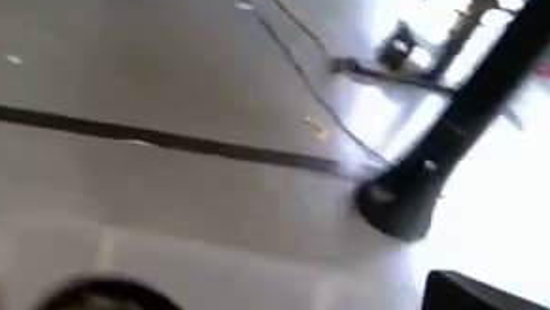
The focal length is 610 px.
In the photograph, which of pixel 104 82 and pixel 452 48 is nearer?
pixel 104 82

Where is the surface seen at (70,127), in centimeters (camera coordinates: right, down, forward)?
(-60.1, -8.4, 174.8)

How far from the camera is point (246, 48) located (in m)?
2.493

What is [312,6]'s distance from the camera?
9.825 ft

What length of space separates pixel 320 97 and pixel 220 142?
0.581 meters

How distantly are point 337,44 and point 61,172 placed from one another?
155.5 cm

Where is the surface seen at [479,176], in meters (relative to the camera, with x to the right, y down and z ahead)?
(0.705, 0.083, 2.346)

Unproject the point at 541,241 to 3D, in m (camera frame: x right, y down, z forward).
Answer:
(0.854, 0.287, 2.185)

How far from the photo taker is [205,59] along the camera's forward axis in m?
2.319

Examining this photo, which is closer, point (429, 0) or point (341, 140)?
point (341, 140)

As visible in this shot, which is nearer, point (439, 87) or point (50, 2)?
point (50, 2)

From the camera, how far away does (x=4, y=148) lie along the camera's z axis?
1563mm

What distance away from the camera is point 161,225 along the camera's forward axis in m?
1.581

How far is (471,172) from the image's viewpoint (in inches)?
92.65

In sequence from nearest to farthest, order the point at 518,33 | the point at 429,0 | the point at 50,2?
the point at 518,33, the point at 50,2, the point at 429,0

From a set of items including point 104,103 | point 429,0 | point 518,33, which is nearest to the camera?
point 518,33

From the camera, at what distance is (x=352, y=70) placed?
2.653 metres

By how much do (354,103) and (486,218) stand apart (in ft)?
2.094

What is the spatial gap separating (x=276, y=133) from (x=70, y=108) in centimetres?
69.9

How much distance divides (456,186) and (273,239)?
83.0 cm

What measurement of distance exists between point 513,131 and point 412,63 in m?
0.483

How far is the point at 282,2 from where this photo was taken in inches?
115.21

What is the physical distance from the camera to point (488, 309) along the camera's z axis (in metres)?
0.097
